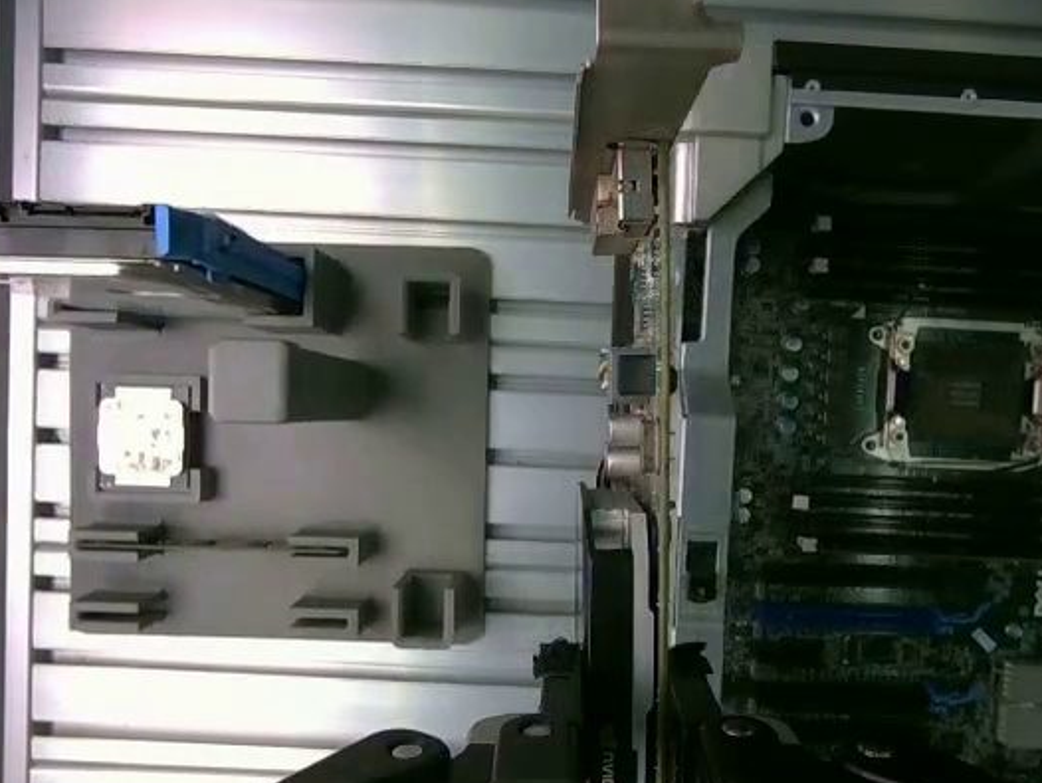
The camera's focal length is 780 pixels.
To grasp the CPU socket at (961, 393), the gripper must open about 8.3 cm.
The scene depth at the motherboard at (969, 565) is 40.1 cm.
The CPU socket at (961, 393) has a depth from the camera of 39.6 cm.
Measured in 3D, the distance from the motherboard at (969, 565) to the CPU socket at (961, 393) is 8.9 cm.
